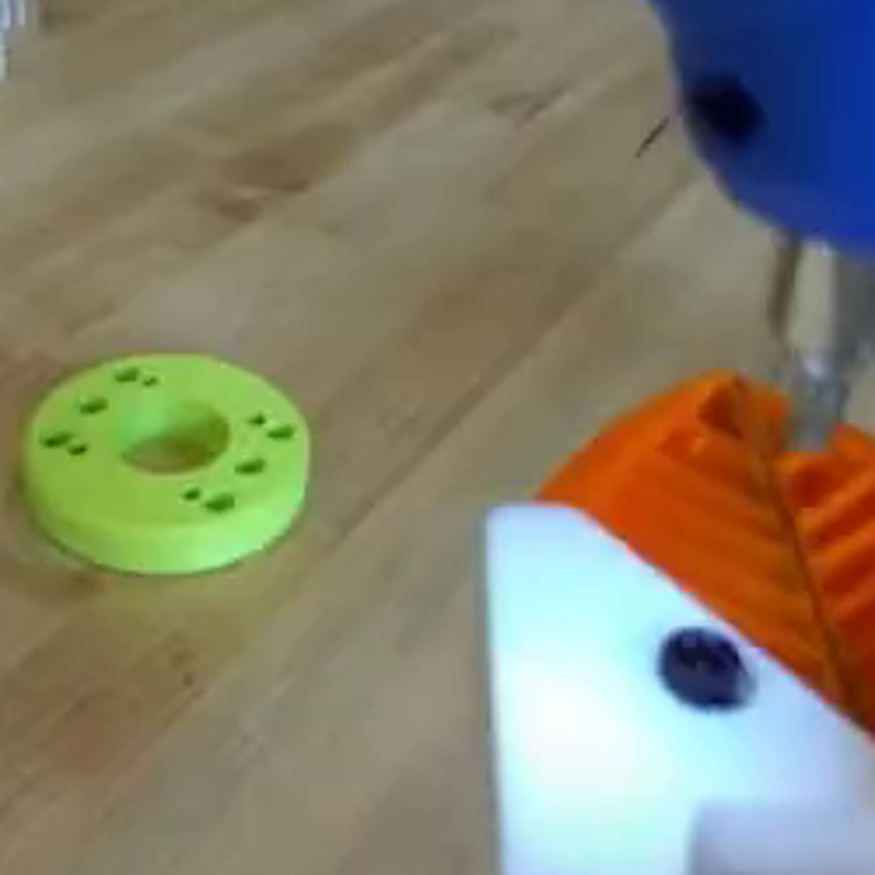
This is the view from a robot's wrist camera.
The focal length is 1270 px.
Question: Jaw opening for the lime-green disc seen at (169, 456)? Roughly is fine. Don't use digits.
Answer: eighty-eight millimetres

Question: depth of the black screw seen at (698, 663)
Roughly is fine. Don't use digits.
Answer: one hundred fourteen millimetres

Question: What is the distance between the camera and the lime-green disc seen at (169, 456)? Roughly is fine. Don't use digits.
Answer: four hundred twenty millimetres

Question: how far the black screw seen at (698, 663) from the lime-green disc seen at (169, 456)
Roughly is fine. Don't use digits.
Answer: three hundred twenty-four millimetres

